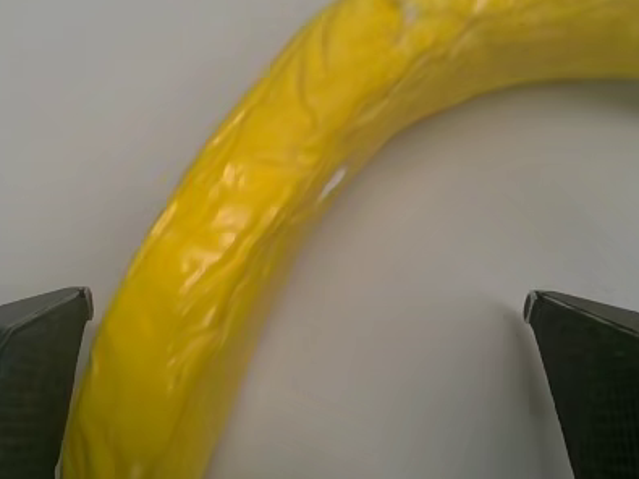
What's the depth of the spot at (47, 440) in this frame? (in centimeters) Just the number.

7.5

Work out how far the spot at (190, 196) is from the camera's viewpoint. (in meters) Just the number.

0.084

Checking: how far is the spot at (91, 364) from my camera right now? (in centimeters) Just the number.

7.7

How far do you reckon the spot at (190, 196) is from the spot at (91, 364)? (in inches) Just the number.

1.0

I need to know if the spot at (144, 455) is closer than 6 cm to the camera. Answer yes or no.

No.

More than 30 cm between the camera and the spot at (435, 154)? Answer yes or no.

No.

